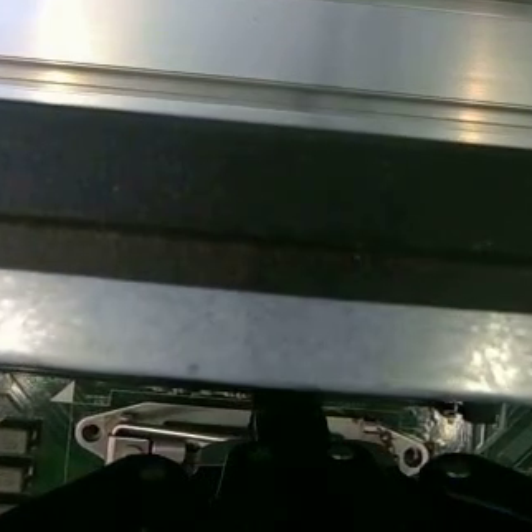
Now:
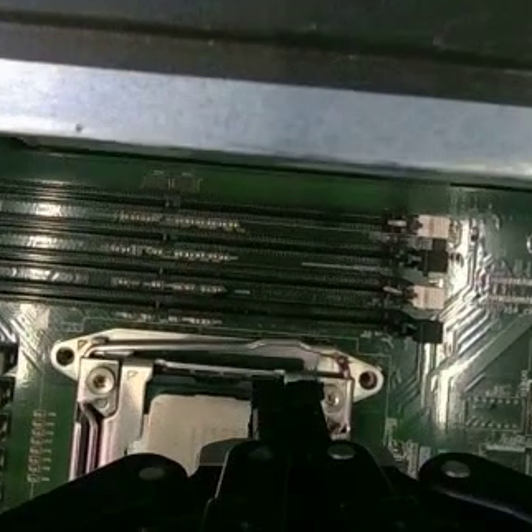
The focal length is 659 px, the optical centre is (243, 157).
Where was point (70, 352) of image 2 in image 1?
[96, 428]
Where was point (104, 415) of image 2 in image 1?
hidden
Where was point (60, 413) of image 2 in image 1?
hidden
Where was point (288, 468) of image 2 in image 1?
on the gripper
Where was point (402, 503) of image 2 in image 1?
on the gripper
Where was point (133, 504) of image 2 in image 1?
on the gripper
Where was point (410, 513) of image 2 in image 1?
on the gripper
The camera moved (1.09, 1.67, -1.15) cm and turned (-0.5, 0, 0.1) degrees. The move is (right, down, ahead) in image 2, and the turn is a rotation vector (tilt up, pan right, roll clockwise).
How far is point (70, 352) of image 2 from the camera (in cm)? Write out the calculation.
Match in image 1: (96, 428)
Lens distortion: small
With the camera's turn undone = (96, 428) rotated by (0.5, 0, -0.1) degrees = (97, 422)
Parallax in y = 422 - 352 = 70 px
Pixels from centre = 422 - 157 = 265 px
Depth = (focal length * move down - pixels from centre * move ahead) / parallax = (659 * 1.67 - 265 * (-1.15)) / 70 = (1100.53 - (-304.75)) / 70 = 1405.28 / 70 = 20.1 cm
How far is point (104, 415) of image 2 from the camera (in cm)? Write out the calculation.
Match in image 1: hidden, so can't triangulate
Depth by eye ~ 19.7 cm
